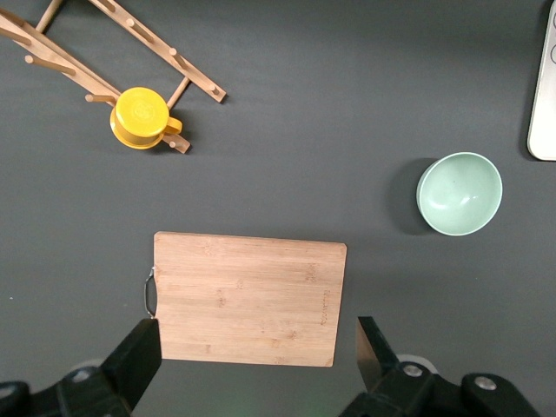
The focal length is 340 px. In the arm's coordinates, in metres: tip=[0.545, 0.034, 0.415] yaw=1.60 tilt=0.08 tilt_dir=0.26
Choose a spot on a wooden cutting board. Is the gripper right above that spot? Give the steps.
Wooden cutting board: pixel (248, 298)
Going straight down, the gripper lands at: (270, 207)
Error right in the image ≈ -0.042 m
Error up in the image ≈ -0.161 m
Image right, in the arm's axes = (cos(yaw), sin(yaw)) = (cos(1.60), sin(1.60)) = (-0.029, 1.000)
Image up, in the arm's axes = (-sin(yaw), cos(yaw)) = (-1.000, -0.029)
Move = error right × image right + error up × image up = -0.042 × (-0.029, 1.000) + (-0.161) × (-1.000, -0.029) = (0.162, -0.037) m
Goal = tip + move = (0.545, 0.034) + (0.162, -0.037) = (0.707, -0.003) m
Length of the move = √(0.162² + (-0.037)²) = 0.166 m
Lined up (within 0.02 m)? 0.166 ≥ 0.02, so no
